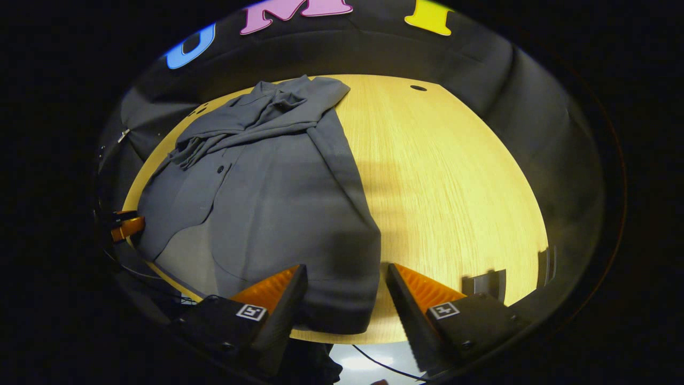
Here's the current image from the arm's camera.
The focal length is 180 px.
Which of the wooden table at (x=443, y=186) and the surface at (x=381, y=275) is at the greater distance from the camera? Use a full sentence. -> Out of the wooden table at (x=443, y=186) and the surface at (x=381, y=275), the one further from the camera is the wooden table at (x=443, y=186).
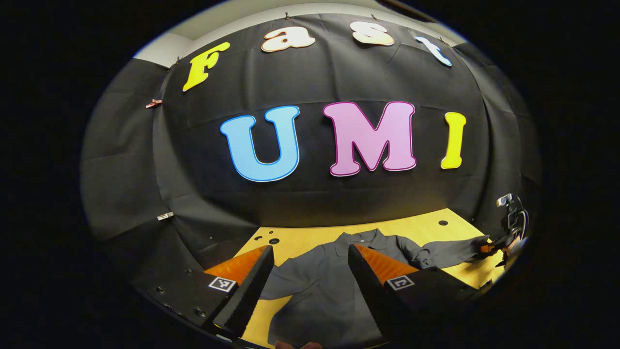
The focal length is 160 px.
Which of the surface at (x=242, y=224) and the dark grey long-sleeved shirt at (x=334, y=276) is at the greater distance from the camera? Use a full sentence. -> Out of the surface at (x=242, y=224) and the dark grey long-sleeved shirt at (x=334, y=276), the one further from the camera is the surface at (x=242, y=224).
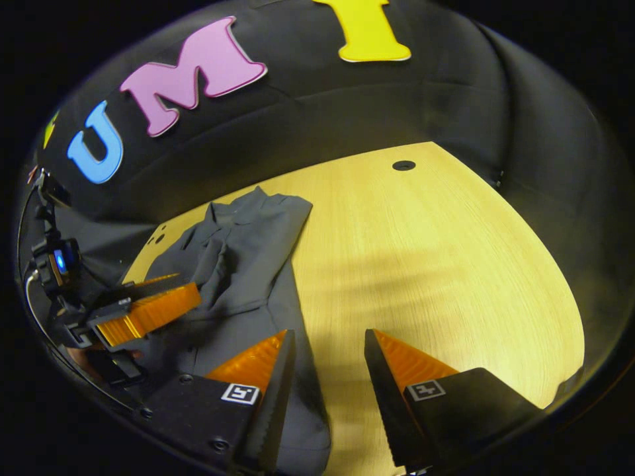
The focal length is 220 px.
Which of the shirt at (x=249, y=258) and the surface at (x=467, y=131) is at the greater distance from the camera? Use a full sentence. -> Out of the shirt at (x=249, y=258) and the surface at (x=467, y=131), the one further from the camera is the surface at (x=467, y=131).
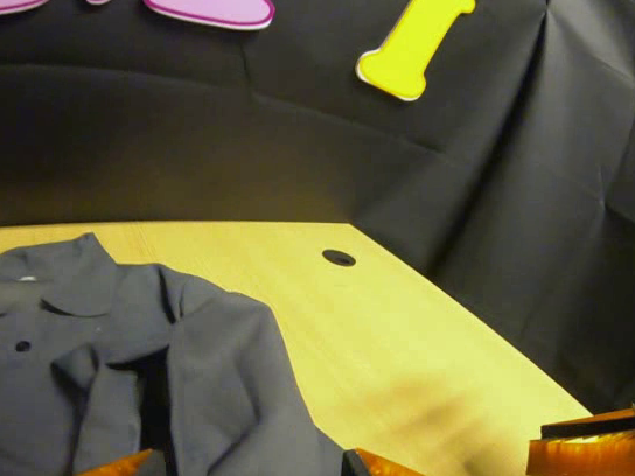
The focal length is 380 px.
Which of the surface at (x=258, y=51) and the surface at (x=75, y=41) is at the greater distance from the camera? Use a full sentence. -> Out of the surface at (x=258, y=51) and the surface at (x=75, y=41), the one further from the camera is the surface at (x=258, y=51).
